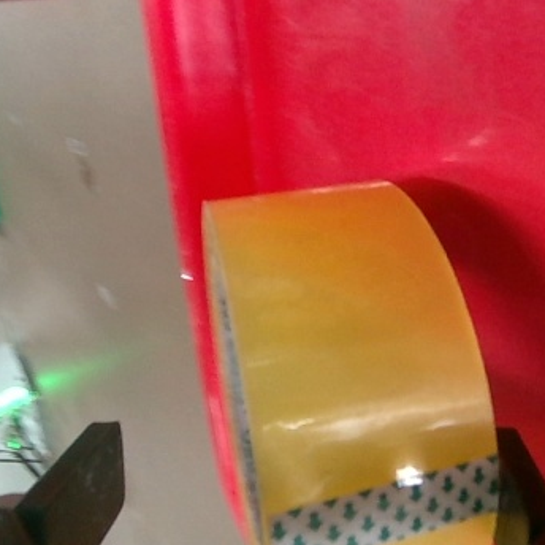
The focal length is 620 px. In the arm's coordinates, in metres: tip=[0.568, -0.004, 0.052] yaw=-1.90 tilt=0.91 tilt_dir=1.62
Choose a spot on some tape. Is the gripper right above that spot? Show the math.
Tape: at (357, 390)
Going straight down, the gripper lands at: (309, 441)
Gap right in the picture ≈ 0.032 m
Gap up in the picture ≈ 0.043 m
Picture right, in the arm's axes = (cos(yaw), sin(yaw)) = (cos(-1.90), sin(-1.90)) = (-0.323, -0.946)
Picture up, in the arm's axes = (-sin(yaw), cos(yaw)) = (0.946, -0.323)
Move = gap right × picture right + gap up × picture up = 0.032 × (-0.323, -0.946) + 0.043 × (0.946, -0.323) = (0.030, -0.044) m
Target = tip + move = (0.568, -0.004) + (0.030, -0.044) = (0.598, -0.048) m
Distance to move = √(0.030² + (-0.044)²) = 0.053 m
Lined up (within 0.02 m)? 0.053 ≥ 0.02, so no
